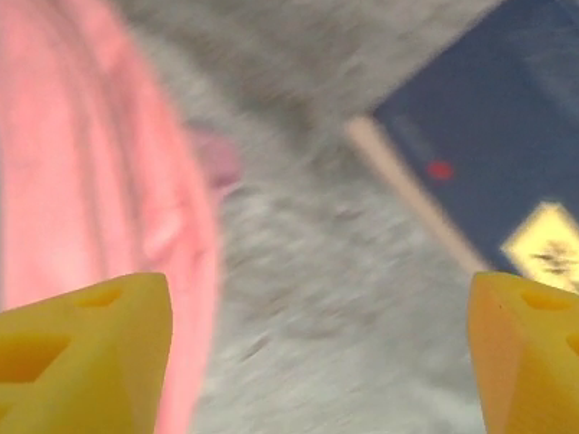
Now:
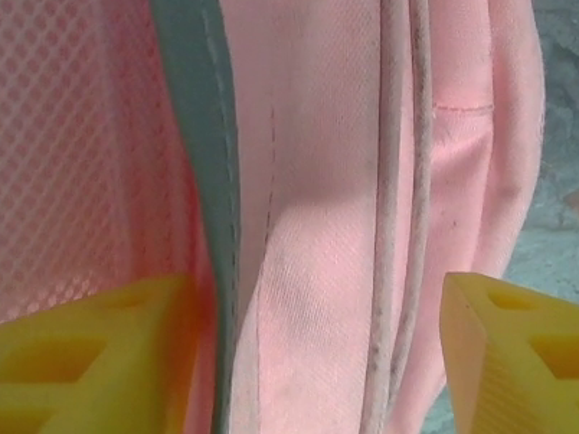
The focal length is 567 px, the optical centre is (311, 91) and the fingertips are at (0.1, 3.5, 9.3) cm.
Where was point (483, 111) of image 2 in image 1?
[176, 209]
